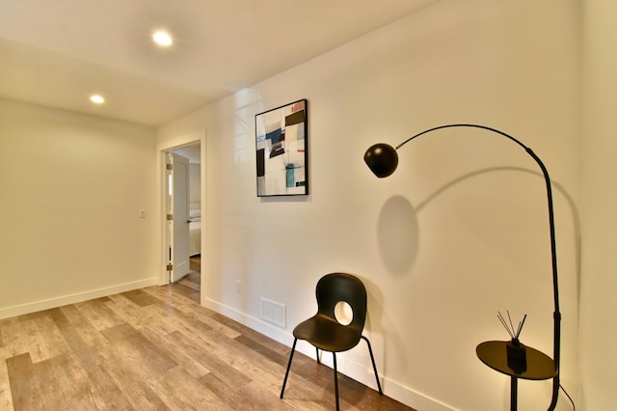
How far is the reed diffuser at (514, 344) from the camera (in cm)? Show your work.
Edges: (509, 312), (509, 368)
Physical span: about 24.0 cm
Apparent span = 368 - 312 = 56 px
Focal length: about 260 px
Distance from the camera = focal length * physical span / apparent span = 260 * 24.0 / 56 = 111.4 cm
